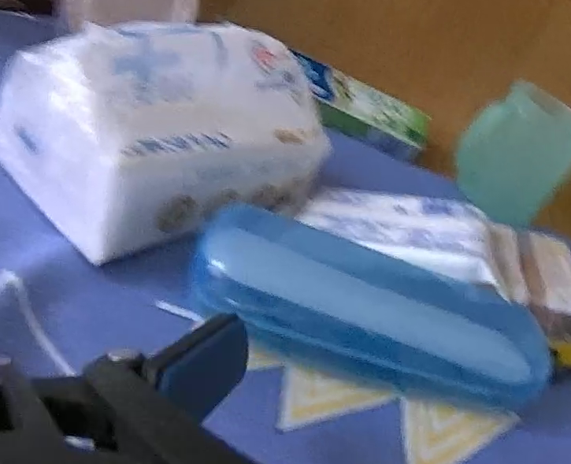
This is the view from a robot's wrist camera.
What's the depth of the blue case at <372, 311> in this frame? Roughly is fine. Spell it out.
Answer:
Twenty centimetres.
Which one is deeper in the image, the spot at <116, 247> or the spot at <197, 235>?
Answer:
The spot at <197, 235>.
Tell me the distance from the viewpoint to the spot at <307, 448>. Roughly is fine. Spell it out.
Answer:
Eighteen centimetres.
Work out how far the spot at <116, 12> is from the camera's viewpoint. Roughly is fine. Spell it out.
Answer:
Thirty-six centimetres.
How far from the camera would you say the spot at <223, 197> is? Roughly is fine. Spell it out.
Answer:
Twenty-five centimetres.
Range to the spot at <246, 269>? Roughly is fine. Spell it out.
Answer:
Nineteen centimetres.
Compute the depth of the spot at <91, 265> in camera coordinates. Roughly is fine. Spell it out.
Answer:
Twenty-one centimetres.
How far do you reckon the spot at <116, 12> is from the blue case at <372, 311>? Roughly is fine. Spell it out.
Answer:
Twenty-seven centimetres.
